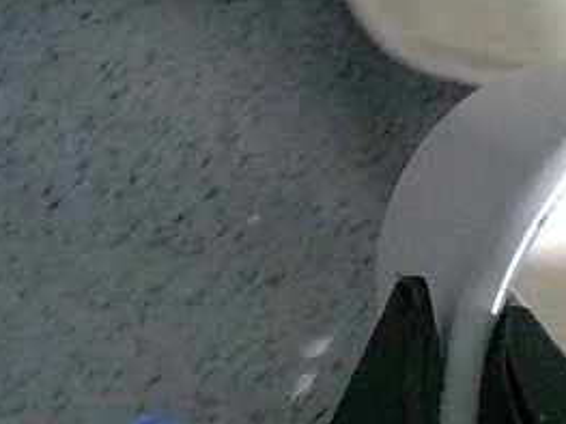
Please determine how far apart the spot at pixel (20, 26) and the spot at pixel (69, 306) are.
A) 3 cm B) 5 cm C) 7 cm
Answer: C
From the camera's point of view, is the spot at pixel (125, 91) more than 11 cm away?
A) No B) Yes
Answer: B
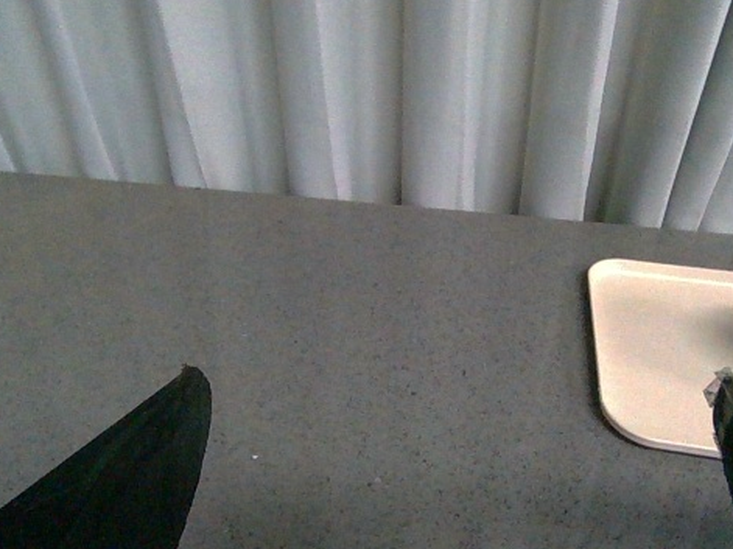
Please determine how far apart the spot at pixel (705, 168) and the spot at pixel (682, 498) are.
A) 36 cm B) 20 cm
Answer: A
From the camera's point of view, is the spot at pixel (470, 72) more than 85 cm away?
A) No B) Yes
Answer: A
